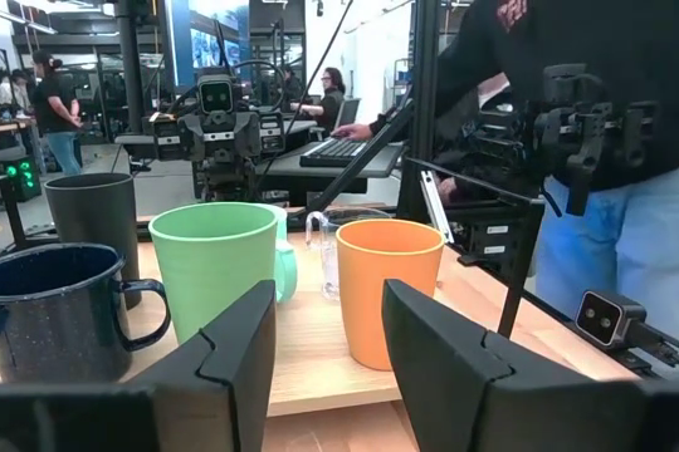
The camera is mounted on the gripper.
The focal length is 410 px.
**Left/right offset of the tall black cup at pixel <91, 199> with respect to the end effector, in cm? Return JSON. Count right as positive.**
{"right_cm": -18.5}

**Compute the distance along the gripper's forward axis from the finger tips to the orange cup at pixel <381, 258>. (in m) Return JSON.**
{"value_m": 0.147}

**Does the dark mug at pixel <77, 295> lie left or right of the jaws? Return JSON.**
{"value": "left"}

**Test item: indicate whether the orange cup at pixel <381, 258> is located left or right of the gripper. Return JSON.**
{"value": "right"}

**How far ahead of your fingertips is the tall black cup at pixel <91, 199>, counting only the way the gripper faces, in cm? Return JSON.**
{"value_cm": 23.9}

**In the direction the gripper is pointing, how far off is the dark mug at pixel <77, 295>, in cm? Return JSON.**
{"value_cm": 13.1}

